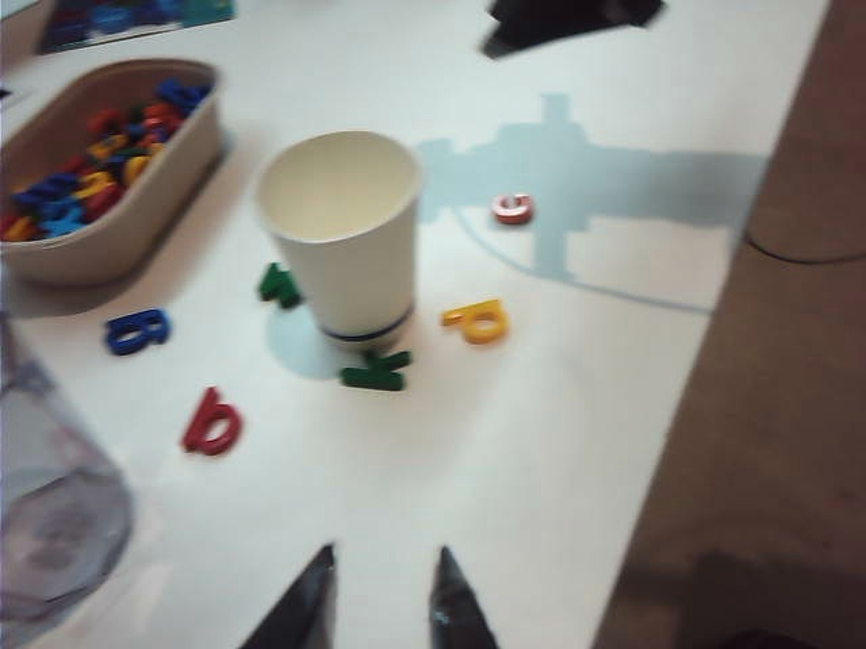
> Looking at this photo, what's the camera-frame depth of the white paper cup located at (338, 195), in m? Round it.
0.30
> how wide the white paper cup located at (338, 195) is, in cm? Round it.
6
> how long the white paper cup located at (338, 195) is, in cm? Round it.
10
